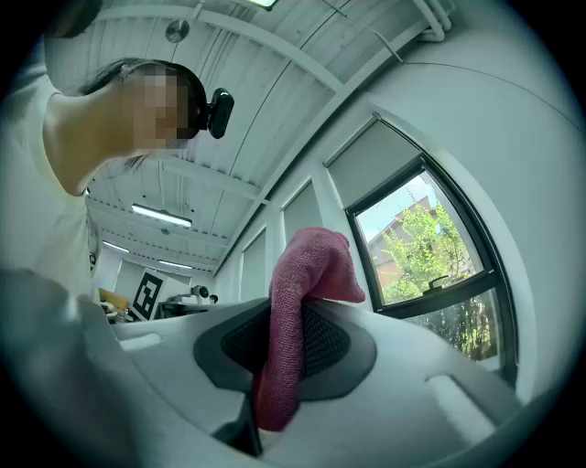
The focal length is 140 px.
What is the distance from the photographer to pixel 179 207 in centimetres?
217.1

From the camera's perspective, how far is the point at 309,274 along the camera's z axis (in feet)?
0.314

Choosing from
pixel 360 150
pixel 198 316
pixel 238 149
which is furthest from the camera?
pixel 238 149

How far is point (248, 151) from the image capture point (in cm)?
154.9

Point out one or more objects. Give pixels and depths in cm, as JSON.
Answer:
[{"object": "pink cloth", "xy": [308, 274], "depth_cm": 9.5}]

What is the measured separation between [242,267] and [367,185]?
2.873 m

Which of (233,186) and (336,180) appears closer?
(336,180)

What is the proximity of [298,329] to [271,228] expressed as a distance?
1.804 m

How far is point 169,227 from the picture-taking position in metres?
2.531

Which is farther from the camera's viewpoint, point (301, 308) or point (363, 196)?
point (363, 196)

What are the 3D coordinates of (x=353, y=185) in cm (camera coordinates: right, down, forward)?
(53.2, -39.6, 109.8)

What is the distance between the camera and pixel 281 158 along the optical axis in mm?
1688

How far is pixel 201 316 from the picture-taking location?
61 mm

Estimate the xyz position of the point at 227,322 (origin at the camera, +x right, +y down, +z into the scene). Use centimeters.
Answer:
(-3.4, 4.9, 6.2)

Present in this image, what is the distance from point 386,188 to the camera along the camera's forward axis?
0.896m

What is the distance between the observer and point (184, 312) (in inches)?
5.24

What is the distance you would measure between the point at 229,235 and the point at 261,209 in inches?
53.36

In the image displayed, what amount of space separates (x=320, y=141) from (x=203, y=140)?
4.462 ft
